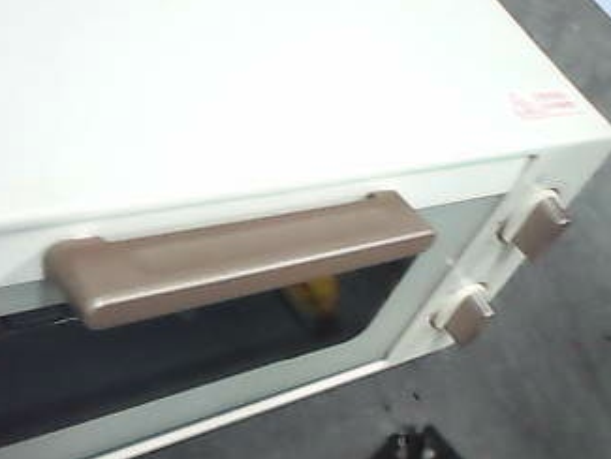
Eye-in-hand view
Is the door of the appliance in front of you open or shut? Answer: Shut
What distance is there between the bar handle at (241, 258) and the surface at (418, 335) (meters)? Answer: 0.227 m.
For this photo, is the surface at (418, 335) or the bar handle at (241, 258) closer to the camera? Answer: The bar handle at (241, 258).
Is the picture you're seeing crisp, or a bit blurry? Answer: A bit blurry
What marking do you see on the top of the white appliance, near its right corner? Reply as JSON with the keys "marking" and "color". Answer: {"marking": "small printed label", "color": "red"}
